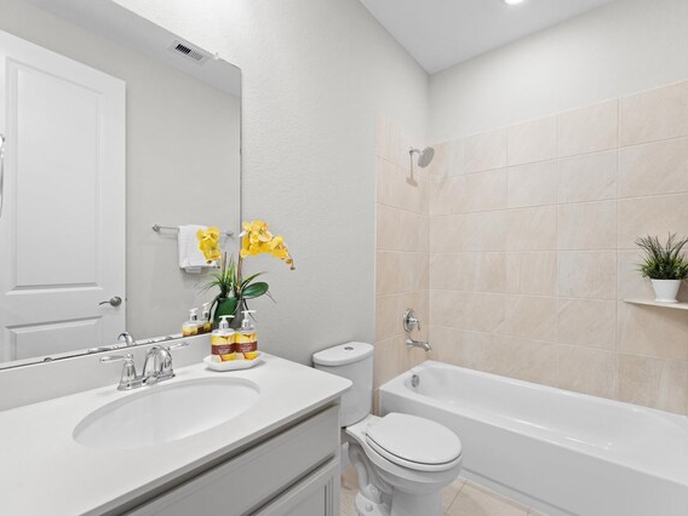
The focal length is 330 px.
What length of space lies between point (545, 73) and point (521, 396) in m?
2.06

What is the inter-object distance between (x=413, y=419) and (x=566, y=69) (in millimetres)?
2239

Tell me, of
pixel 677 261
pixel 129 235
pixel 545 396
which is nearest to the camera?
pixel 129 235

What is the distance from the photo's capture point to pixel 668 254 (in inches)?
65.4

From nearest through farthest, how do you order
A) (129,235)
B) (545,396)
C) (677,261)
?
1. (129,235)
2. (677,261)
3. (545,396)

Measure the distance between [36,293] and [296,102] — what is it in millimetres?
1207

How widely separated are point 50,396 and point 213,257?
58 cm

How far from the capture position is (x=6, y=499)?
49 cm

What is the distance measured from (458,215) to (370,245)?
0.84 metres

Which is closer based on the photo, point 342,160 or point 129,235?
point 129,235

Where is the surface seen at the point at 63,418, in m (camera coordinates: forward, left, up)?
(0.76, 0.63, -0.36)

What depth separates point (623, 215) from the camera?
5.99 ft

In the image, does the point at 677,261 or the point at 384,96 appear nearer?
the point at 677,261

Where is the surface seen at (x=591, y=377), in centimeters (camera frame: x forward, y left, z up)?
(191, -144, -69)

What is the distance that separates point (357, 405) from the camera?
1.66 metres

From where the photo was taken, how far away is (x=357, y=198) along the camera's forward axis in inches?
75.5

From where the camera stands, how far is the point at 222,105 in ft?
4.13

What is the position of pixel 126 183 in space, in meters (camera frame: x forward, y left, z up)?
(1.03, 0.67, 0.23)

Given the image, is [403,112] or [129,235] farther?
[403,112]

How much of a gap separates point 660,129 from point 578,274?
33.8 inches

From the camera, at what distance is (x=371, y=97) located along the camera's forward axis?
202 centimetres

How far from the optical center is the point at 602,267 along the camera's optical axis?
6.19 ft

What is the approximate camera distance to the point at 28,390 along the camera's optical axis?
2.72 feet
